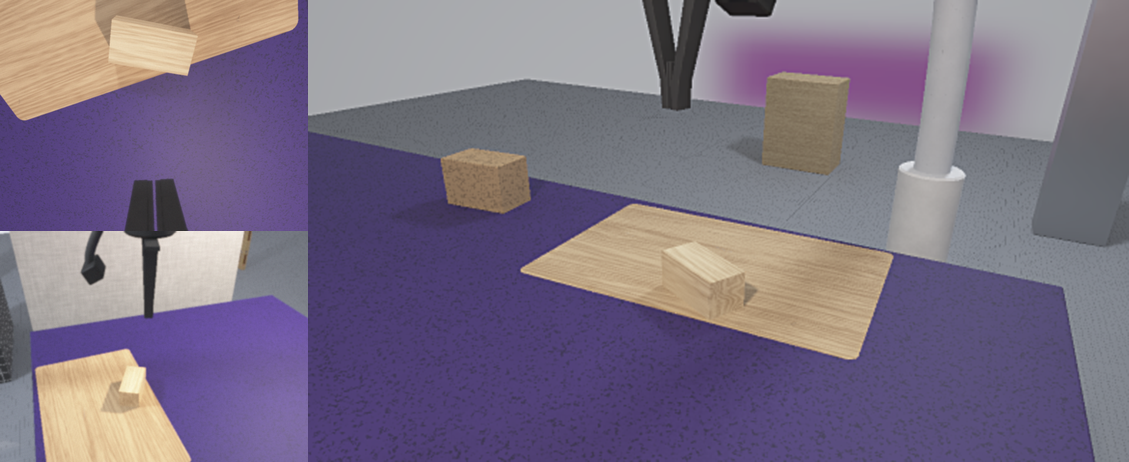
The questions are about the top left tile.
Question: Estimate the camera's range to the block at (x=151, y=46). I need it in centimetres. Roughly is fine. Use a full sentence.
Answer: Relative to the camera, the block at (x=151, y=46) sits at a depth of 19 cm.

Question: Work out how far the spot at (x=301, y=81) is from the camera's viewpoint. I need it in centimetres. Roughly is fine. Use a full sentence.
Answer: The spot at (x=301, y=81) is at a depth of 25 cm.

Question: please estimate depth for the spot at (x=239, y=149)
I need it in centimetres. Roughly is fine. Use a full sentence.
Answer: Along the camera's viewing axis, the spot at (x=239, y=149) is 29 cm out.

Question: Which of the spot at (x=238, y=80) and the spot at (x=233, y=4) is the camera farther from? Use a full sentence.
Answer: Of the two, the spot at (x=238, y=80) and the spot at (x=233, y=4), the farther is the spot at (x=238, y=80).

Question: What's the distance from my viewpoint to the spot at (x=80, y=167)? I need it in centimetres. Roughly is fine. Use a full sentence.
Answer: From the lens, the spot at (x=80, y=167) is about 30 cm away.

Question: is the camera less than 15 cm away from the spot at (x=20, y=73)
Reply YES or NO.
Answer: NO.

